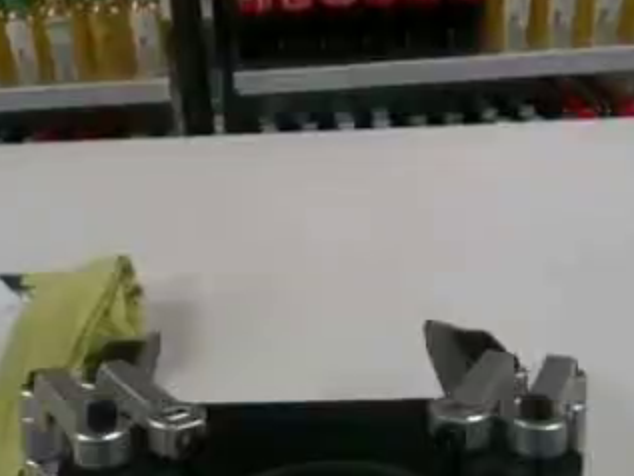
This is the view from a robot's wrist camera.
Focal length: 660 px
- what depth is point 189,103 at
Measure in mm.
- 1037 millimetres
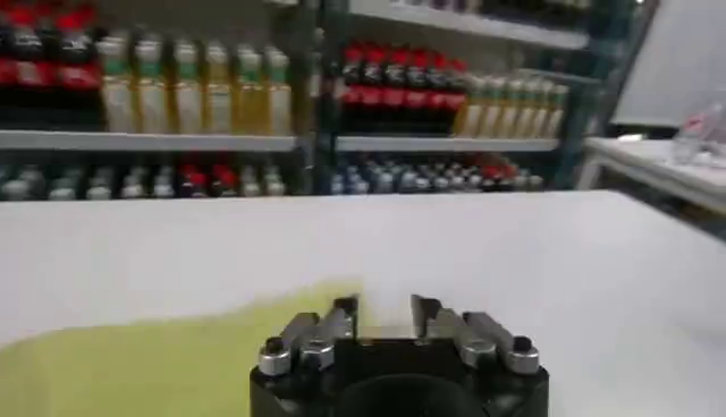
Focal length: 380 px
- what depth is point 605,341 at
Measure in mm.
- 360 millimetres
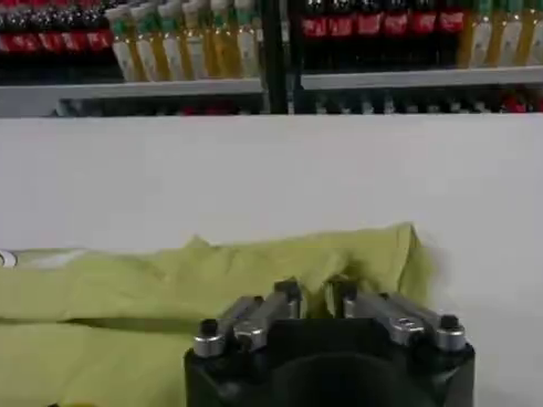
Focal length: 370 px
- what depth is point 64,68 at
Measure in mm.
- 1159 millimetres
